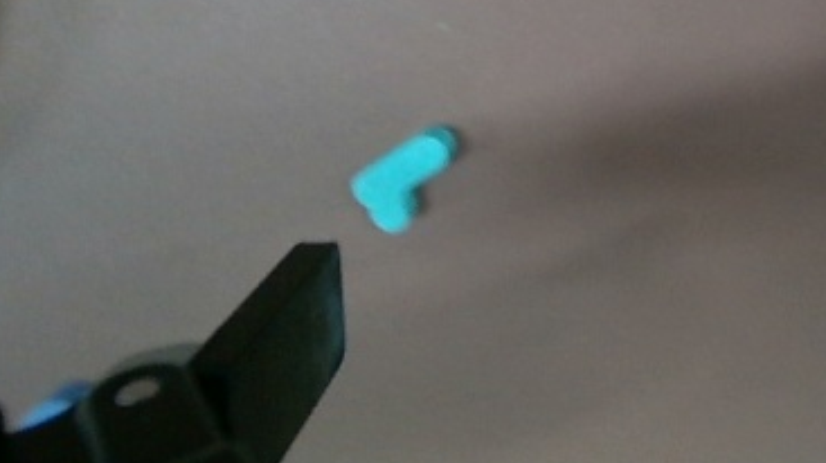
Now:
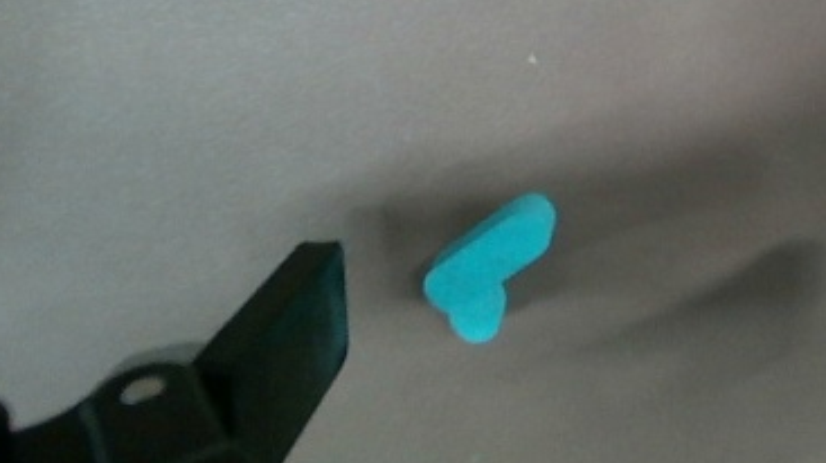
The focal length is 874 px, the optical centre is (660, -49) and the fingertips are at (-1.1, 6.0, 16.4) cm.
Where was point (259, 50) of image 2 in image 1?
[242, 7]
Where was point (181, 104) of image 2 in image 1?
[182, 44]
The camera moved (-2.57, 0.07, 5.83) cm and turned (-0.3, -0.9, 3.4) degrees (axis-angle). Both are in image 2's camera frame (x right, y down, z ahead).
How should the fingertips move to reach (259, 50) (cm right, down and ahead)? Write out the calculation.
Same point in image 1: (242, 7)
Lens distortion: small
Corrected for the turn = (242, 7) rotated by (0.3, 0.9, -3.4) degrees = (263, 26)
Parallax in y = 26 - 50 = -24 px
Pixels from centre = 26 - (-49) = 75 px
Depth = (focal length * move down - pixels from centre * move ahead) / parallax = (874 * 0.07 - 75 * 5.83) / (-24) = (61.18 - 437.25) / (-24) = -376.07 / (-24) = 15.7 cm
Right of the camera = (x - centre x) * depth / focal length = (259 - 660) * 15.7 / 874 = -7.2 cm
Down from the camera = (y - centre y) * depth / focal length = (50 - (-49)) * 15.7 / 874 = 1.8 cm
From the fingertips = (right, down, depth) - fingertips = (-7.2, 1.8, 15.7) - (-1.1, 6.0, 16.4) = (-6.1, -4.2, -0.7) cm
Is that point where the fingertips would close? no
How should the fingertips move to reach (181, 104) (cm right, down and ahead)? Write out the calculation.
Same point in image 1: (182, 44)
Lens distortion: small
Corrected for the turn = (182, 44) rotated by (0.3, 0.9, -3.4) degrees = (206, 66)
Parallax in y = 66 - 104 = -38 px
Pixels from centre = 66 - (-49) = 115 px
Depth = (focal length * move down - pixels from centre * move ahead) / parallax = (874 * 0.07 - 115 * 5.83) / (-38) = (61.18 - 670.45) / (-38) = -609.27 / (-38) = 16.0 cm
Right of the camera = (x - centre x) * depth / focal length = (181 - 660) * 16.0 / 874 = -8.8 cm
Down from the camera = (y - centre y) * depth / focal length = (104 - (-49)) * 16.0 / 874 = 2.8 cm
From the fingertips = (right, down, depth) - fingertips = (-8.8, 2.8, 16.0) - (-1.1, 6.0, 16.4) = (-7.7, -3.2, -0.4) cm
Is that point where the fingertips would close? no
